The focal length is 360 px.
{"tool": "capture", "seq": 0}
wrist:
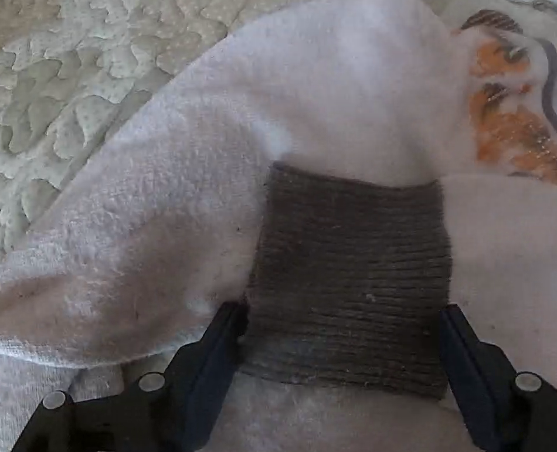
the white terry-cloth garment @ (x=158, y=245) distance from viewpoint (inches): 4.4
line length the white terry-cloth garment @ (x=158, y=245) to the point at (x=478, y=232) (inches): 4.6
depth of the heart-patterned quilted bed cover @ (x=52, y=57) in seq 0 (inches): 6.4
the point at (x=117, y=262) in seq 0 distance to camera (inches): 4.0
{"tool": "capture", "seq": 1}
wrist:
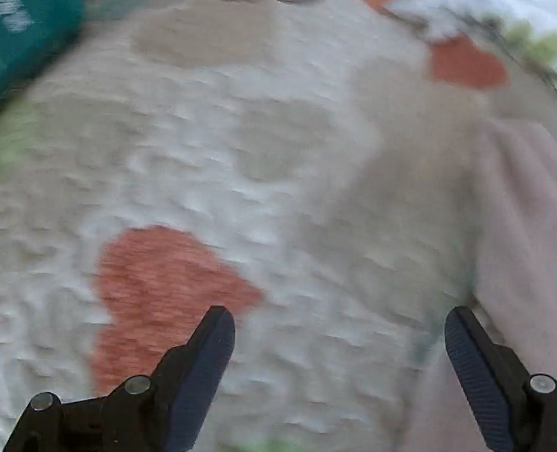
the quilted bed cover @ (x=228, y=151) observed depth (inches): 8.3
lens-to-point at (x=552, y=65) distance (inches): 10.1
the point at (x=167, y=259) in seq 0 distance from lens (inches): 4.4
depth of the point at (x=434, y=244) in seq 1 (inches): 7.9
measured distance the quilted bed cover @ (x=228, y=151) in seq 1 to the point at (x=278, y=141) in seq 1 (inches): 1.2
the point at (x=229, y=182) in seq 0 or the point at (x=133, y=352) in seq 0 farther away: point at (x=229, y=182) in seq 0
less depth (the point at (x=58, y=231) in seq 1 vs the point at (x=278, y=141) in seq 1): point at (x=58, y=231) in seq 1
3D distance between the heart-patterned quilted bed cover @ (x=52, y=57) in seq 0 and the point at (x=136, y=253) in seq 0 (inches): 5.8
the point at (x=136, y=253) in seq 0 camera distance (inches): 4.2
